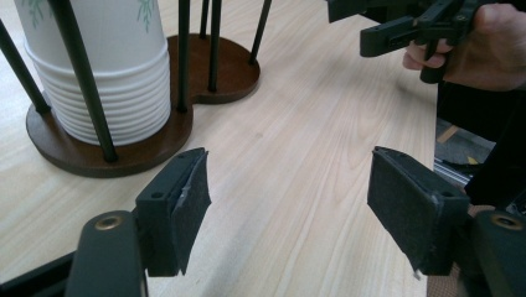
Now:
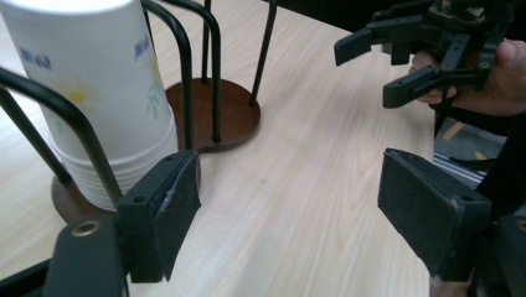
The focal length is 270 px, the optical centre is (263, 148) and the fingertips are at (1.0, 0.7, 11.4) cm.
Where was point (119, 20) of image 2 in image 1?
out of view
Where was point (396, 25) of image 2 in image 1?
out of view
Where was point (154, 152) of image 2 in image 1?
[143, 73]
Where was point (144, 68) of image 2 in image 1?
out of view
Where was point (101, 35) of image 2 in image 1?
out of view
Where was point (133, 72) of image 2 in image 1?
out of view
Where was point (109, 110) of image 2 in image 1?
[94, 2]
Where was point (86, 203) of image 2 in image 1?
[64, 134]
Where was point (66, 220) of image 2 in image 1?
[42, 153]
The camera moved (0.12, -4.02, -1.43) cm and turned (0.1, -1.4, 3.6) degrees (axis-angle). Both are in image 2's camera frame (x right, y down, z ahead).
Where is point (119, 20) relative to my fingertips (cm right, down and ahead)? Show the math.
In image 1: out of view, so can't triangulate
Depth by eye ~ 11.4 cm
Right of the camera = (x - centre x) * depth / focal length = (119 - 263) * 11.4 / 270 = -6.1 cm
Down from the camera = (y - centre y) * depth / focal length = (20 - 148) * 11.4 / 270 = -5.4 cm
From the fingertips = (right, down, depth) - fingertips = (-6.1, -5.4, 11.4) - (1.0, 0.7, 11.4) = (-7.1, -6.1, 0.0) cm
Between the fingers? no
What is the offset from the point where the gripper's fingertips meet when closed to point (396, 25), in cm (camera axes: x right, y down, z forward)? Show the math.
In image 1: out of view, so can't triangulate
Depth by eye ~ 24.6 cm
Right of the camera ~ 12.2 cm
Down from the camera ~ -11.4 cm
From the fingertips = (right, down, depth) - fingertips = (12.2, -11.4, 24.6) - (1.0, 0.7, 11.4) = (11.2, -12.1, 13.2) cm
Between the fingers? no
